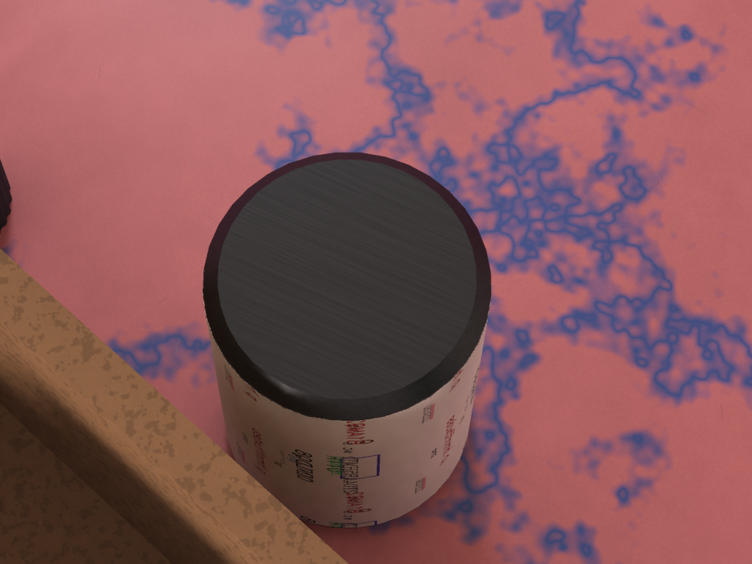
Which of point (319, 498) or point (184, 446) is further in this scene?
point (319, 498)

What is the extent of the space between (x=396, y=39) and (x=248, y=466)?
0.524ft

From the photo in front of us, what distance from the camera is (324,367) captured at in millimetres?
522

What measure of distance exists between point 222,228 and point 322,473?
0.075 meters

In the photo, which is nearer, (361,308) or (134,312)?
(361,308)

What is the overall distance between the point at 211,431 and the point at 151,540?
0.041m

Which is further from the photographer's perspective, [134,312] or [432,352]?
[134,312]

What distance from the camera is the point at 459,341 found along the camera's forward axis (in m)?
0.526

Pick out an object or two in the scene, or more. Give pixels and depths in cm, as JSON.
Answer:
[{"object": "can", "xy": [347, 334], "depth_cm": 52.6}]

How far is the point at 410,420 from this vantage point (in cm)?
53.4

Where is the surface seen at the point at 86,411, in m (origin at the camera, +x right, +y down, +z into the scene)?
(-0.072, 0.032, 0.523)

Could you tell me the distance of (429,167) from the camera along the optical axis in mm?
665

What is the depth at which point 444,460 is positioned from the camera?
1.953 ft

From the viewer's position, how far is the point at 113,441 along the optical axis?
1.726ft

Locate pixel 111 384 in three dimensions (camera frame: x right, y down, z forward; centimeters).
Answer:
(-6.4, 2.5, 50.9)

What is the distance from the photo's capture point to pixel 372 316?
0.528 m

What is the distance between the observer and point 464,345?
0.527 m
